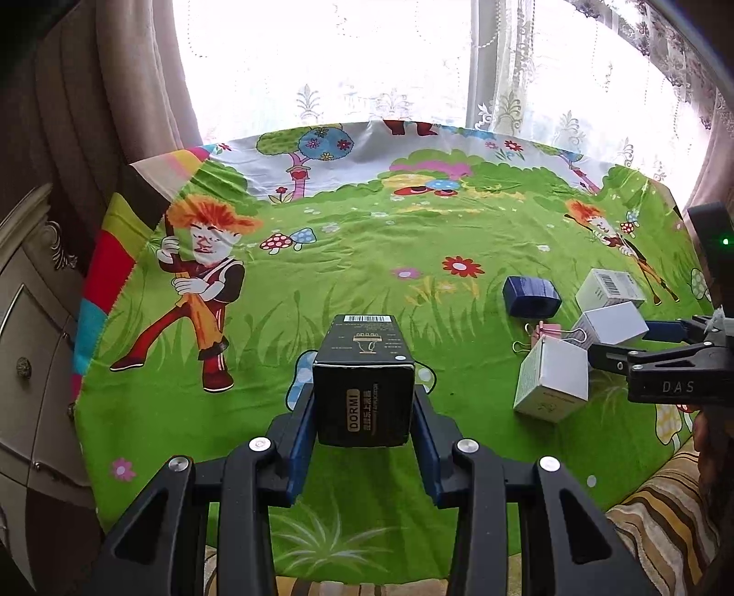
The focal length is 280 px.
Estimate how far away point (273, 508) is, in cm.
13.6
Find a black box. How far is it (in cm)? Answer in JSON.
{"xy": [363, 365], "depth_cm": 10.0}
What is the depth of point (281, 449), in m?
0.07
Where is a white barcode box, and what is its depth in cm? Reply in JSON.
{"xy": [605, 286], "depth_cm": 18.7}
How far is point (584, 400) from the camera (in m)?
0.13
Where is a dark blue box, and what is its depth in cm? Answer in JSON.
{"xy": [528, 296], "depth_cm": 20.3}
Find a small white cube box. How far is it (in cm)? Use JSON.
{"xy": [554, 373], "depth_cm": 14.1}
